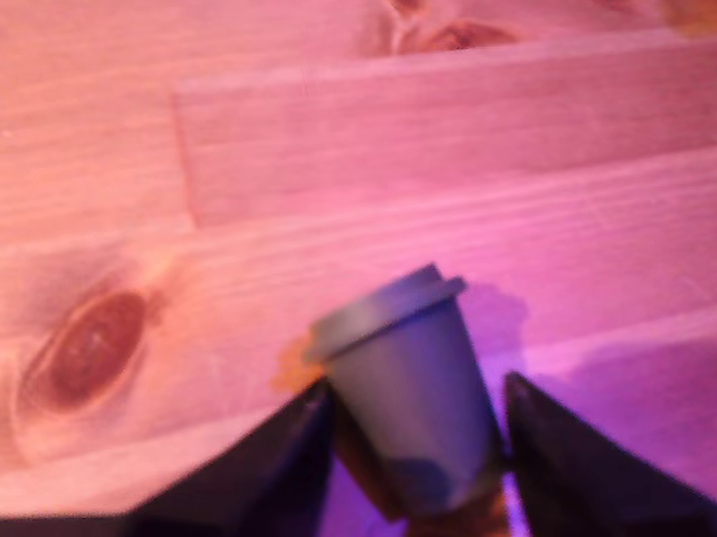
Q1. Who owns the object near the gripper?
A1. The photo doesn't show who owns it, so I can't tell.

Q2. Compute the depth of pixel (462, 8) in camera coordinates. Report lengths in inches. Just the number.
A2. 7.5

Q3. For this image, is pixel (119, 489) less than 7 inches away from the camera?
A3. Yes

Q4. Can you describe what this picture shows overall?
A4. A small grey item shaped like a lidded takeaway cup is between two dark gripper fingers. Behind it is a wooden surface with visible grain and knots, lit in orange, pink and purple tones. The image is somewhat blurry.

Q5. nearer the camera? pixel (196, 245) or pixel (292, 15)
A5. pixel (196, 245)

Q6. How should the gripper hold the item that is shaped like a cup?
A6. Close the fingers gently on opposite sides of its body, below the rim, so it isn't squashed or tipped out.

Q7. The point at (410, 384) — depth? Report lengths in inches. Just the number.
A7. 4.4

